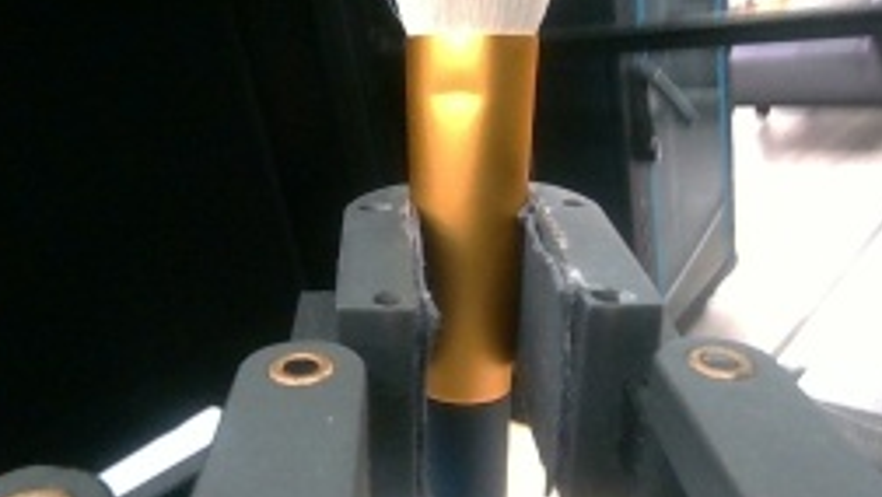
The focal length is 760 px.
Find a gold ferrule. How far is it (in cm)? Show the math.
Pixel: (470, 71)
Endpoints: (472, 36), (472, 400)
Span in the image = 400 − 36 = 364 px
Actual span ≈ 4.9 cm
Distance from the camera = focal length × actual span / span in the image = 760 × 4.9 / 364 = 10.2 cm
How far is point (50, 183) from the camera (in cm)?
108.7
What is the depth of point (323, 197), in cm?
141.7
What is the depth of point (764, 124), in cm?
360.3
